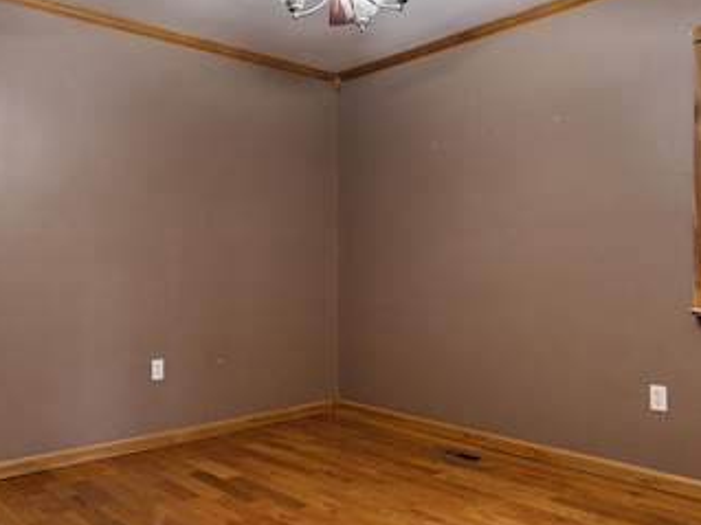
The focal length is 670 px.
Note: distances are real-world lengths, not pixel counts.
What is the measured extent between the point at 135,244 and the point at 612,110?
8.47ft

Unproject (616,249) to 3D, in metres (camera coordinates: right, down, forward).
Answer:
(1.27, -0.06, 3.33)

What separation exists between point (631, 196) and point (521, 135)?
27.4 inches

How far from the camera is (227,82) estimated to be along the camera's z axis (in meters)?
4.15

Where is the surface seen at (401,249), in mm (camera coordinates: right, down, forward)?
(309, -82, 4301)

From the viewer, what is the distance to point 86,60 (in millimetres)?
3505

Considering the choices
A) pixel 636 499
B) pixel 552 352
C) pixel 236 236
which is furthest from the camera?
pixel 236 236

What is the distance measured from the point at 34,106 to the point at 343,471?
7.95ft

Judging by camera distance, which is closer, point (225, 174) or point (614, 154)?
point (614, 154)

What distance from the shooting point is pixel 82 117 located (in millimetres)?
3482

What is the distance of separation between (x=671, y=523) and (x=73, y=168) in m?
3.22

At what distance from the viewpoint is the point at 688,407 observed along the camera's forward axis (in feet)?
10.1

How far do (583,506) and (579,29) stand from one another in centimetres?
229

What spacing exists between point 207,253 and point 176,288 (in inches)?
11.9

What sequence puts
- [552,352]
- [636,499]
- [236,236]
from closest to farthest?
1. [636,499]
2. [552,352]
3. [236,236]

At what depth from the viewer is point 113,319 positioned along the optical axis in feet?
11.7

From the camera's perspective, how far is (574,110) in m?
3.49

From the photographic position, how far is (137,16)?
11.8 feet

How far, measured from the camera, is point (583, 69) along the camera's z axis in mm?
3451

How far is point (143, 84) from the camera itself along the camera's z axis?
3746 mm

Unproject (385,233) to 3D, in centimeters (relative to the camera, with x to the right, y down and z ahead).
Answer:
(22, -18, 440)

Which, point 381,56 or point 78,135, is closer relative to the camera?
point 78,135
